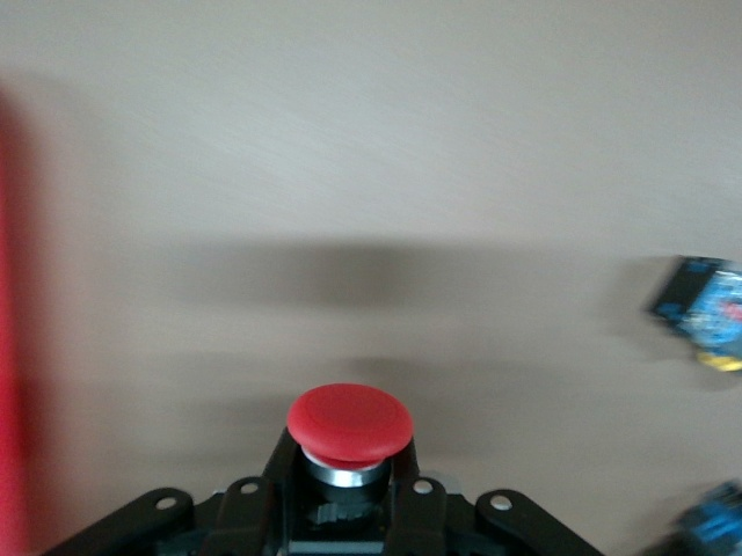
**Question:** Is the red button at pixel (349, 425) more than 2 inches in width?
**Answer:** Nope

